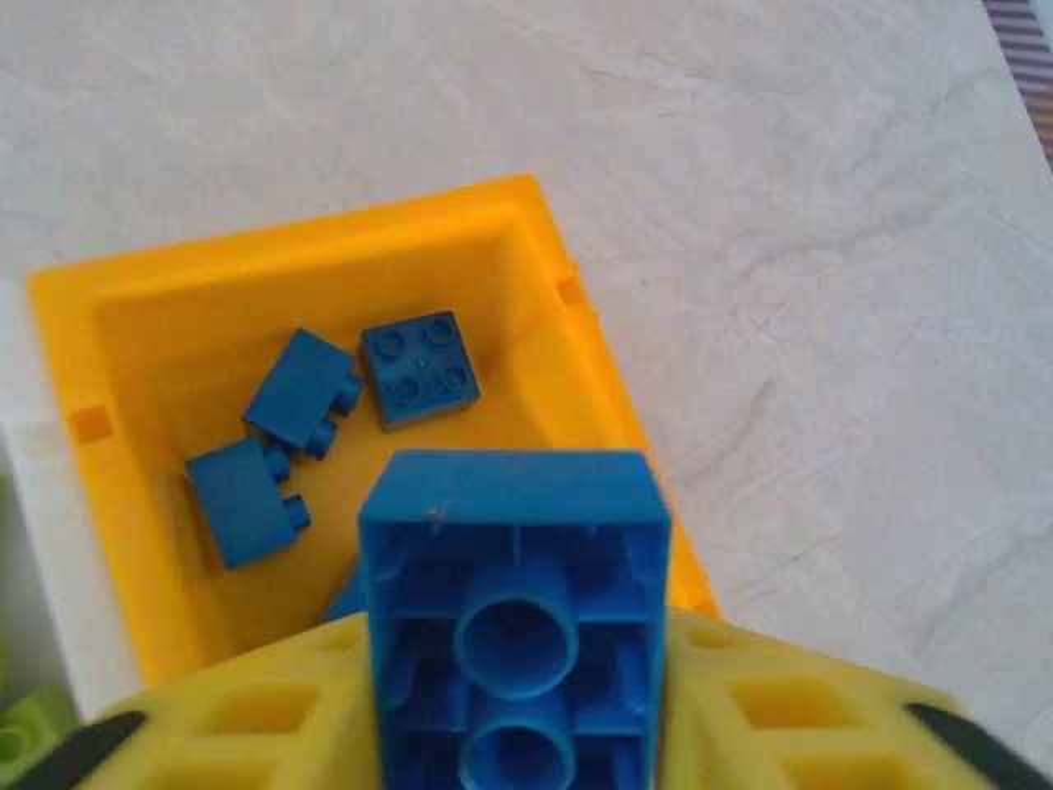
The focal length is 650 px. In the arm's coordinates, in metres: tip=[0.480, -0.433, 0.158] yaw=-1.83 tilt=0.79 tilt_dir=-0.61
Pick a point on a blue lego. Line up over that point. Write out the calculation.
Blue lego: pixel (514, 566)
Spot straight below the gripper: (522, 641)
Error right in the picture ~ -0.009 m
Error up in the picture ~ 0.010 m
Picture right, in the arm's axes = (cos(yaw), sin(yaw)) = (cos(-1.83), sin(-1.83)) = (-0.256, -0.967)
Picture up, in the arm's axes = (-sin(yaw), cos(yaw)) = (0.967, -0.256)
Move = error right * picture right + error up * picture up = -0.009 * (-0.256, -0.967) + 0.010 * (0.967, -0.256) = (0.012, 0.006) m
New position = tip + move = (0.480, -0.433) + (0.012, 0.006) = (0.492, -0.427) m
Distance to move = sqrt(0.012**2 + 0.006**2) = 0.013 m
Lined up already (within 0.02 m)? 0.013 < 0.02, so yes
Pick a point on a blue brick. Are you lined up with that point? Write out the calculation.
Blue brick: pixel (418, 362)
Spot straight below the gripper: (522, 641)
Error right in the picture ~ 0.001 m
Error up in the picture ~ 0.075 m
Picture right, in the arm's axes = (cos(yaw), sin(yaw)) = (cos(-1.83), sin(-1.83)) = (-0.256, -0.967)
Picture up, in the arm's axes = (-sin(yaw), cos(yaw)) = (0.967, -0.256)
Move = error right * picture right + error up * picture up = 0.001 * (-0.256, -0.967) + 0.075 * (0.967, -0.256) = (0.072, -0.020) m
New position = tip + move = (0.480, -0.433) + (0.072, -0.020) = (0.552, -0.453) m
Distance to move = sqrt(0.072**2 + (-0.020)**2) = 0.075 m
Lined up (within 0.02 m)? 0.075 >= 0.02, so no
